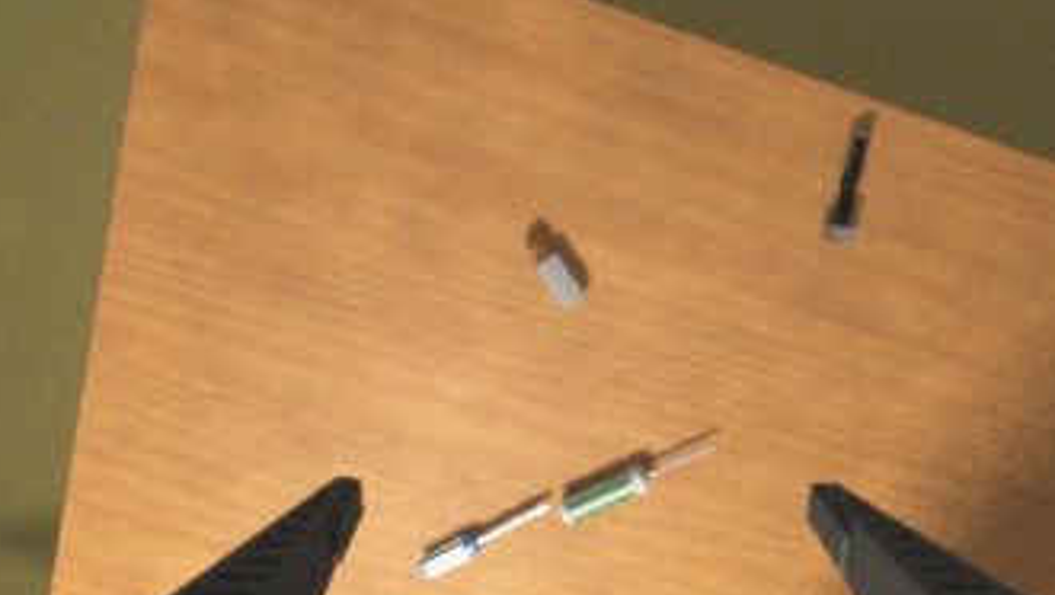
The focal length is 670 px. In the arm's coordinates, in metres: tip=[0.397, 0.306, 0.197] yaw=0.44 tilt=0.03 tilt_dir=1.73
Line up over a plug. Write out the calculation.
Plug: pixel (554, 273)
Spot straight below the gripper: (557, 266)
Error right in the picture ≈ -0.002 m
Error up in the picture ≈ -0.005 m
Picture right, in the arm's axes = (cos(yaw), sin(yaw)) = (cos(0.44), sin(0.44)) = (0.905, 0.426)
Picture up, in the arm's axes = (-sin(yaw), cos(yaw)) = (-0.426, 0.905)
Move = error right × picture right + error up × picture up = -0.002 × (0.905, 0.426) + (-0.005) × (-0.426, 0.905) = (0.000, -0.005) m
Target = tip + move = (0.397, 0.306) + (0.000, -0.005) = (0.397, 0.301) m
Length of the move = √(0.000² + (-0.005)²) = 0.005 m
Lined up before moving (within 0.02 m)? 0.005 < 0.02, so yes
